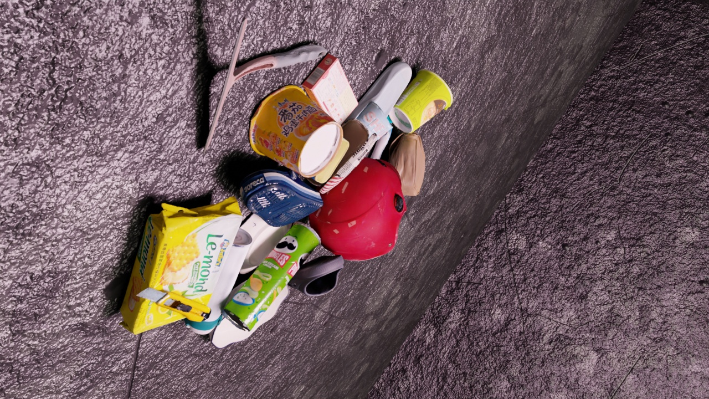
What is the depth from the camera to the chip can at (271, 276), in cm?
101.9
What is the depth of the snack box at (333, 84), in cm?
96.4
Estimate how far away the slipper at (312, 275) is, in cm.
113.1
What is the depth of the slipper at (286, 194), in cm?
94.1
